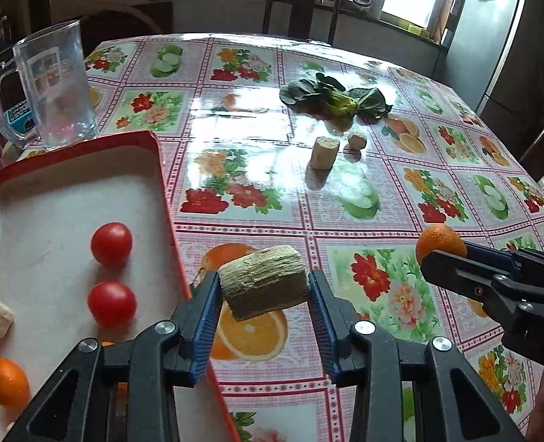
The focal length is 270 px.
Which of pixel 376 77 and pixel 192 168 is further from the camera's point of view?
pixel 376 77

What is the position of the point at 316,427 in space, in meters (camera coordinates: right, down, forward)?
(0.029, 0.131, 0.130)

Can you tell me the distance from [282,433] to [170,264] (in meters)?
0.14

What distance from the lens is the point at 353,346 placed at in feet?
0.25

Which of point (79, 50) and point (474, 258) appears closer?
point (474, 258)

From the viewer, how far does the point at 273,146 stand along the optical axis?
294mm

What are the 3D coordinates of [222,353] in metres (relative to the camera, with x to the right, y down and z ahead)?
(-0.031, 0.086, 0.155)

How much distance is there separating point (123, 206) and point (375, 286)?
0.738 ft

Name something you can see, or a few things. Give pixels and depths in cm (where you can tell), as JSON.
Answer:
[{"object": "fridge", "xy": [489, 37]}, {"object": "clear plastic jug", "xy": [55, 85]}, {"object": "small orange", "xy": [8, 382]}, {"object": "wooden chair", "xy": [303, 3], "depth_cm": 104.8}, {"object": "leafy green vegetable", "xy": [335, 98], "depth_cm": 34.1}, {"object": "tan sugarcane chunk", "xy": [263, 281], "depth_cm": 10.6}]

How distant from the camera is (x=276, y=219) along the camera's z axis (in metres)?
0.23

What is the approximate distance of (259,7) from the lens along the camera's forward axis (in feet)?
3.62

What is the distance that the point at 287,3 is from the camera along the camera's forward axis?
107.6 cm

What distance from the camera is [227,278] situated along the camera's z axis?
108 mm

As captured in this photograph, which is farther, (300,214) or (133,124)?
(133,124)

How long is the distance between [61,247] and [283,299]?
19.2 cm

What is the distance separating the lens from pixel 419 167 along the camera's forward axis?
0.32 m

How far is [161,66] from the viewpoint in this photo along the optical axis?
35.0 cm

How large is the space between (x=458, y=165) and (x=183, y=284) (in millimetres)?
419
